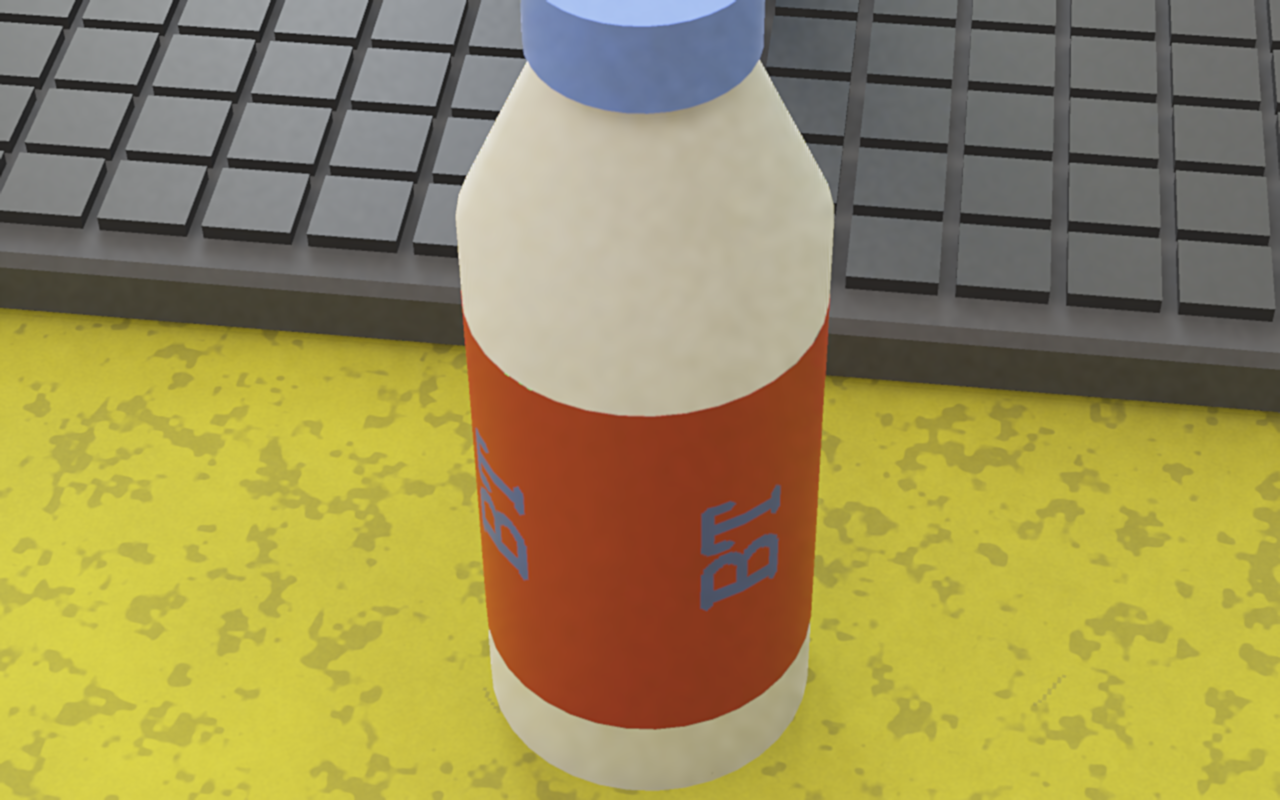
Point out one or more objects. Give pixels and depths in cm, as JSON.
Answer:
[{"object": "bottle", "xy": [646, 389], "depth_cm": 32.8}]

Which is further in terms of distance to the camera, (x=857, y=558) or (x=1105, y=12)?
(x=1105, y=12)

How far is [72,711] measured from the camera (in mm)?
400

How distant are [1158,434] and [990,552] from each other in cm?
4.1

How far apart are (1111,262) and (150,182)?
17.1 centimetres

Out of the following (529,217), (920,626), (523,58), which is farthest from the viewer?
(523,58)

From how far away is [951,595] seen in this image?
415 millimetres

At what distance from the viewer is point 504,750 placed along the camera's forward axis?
1.291 feet

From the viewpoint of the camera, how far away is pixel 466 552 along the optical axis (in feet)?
1.386

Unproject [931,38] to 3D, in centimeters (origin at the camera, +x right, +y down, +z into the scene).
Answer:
(5.6, -6.9, 49.1)

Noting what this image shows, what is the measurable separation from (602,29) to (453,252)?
0.155m

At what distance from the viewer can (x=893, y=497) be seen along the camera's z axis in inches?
16.93

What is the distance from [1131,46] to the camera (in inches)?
19.25

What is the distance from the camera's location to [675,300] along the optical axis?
12.60 inches

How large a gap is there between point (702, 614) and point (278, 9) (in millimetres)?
196

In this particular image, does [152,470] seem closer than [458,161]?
Yes

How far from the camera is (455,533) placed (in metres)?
0.425

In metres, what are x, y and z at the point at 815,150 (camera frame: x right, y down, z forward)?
(0.032, -0.045, 0.468)
